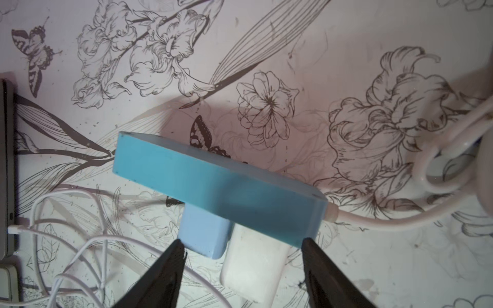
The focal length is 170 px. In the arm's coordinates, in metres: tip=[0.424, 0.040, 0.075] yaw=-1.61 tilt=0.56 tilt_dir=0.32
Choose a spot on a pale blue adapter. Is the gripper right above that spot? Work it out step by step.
Pale blue adapter: at (203, 234)
Going straight down, the gripper lands at: (249, 235)
Error right in the picture ≈ -0.043 m
Error up in the picture ≈ -0.012 m
Picture right, in the arm's axes = (cos(yaw), sin(yaw)) = (cos(-1.61), sin(-1.61)) = (-0.039, -0.999)
Picture up, in the arm's axes = (-sin(yaw), cos(yaw)) = (0.999, -0.039)
Move = error right × picture right + error up × picture up = -0.043 × (-0.039, -0.999) + (-0.012) × (0.999, -0.039) = (-0.010, 0.043) m
Goal = tip + move = (0.424, 0.040) + (-0.010, 0.043) = (0.414, 0.083) m
Distance to move = √((-0.010)² + 0.043²) = 0.044 m
Lined up (within 0.02 m)? 0.044 ≥ 0.02, so no
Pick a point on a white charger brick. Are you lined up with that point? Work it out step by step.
White charger brick: at (253, 269)
Going straight down, the gripper lands at: (249, 235)
Error right in the picture ≈ -0.001 m
Error up in the picture ≈ -0.033 m
Picture right, in the arm's axes = (cos(yaw), sin(yaw)) = (cos(-1.61), sin(-1.61)) = (-0.039, -0.999)
Picture up, in the arm's axes = (-sin(yaw), cos(yaw)) = (0.999, -0.039)
Move = error right × picture right + error up × picture up = -0.001 × (-0.039, -0.999) + (-0.033) × (0.999, -0.039) = (-0.033, 0.002) m
Goal = tip + move = (0.424, 0.040) + (-0.033, 0.002) = (0.391, 0.042) m
Distance to move = √((-0.033)² + 0.002²) = 0.033 m
Lined up (within 0.02 m)? 0.033 ≥ 0.02, so no
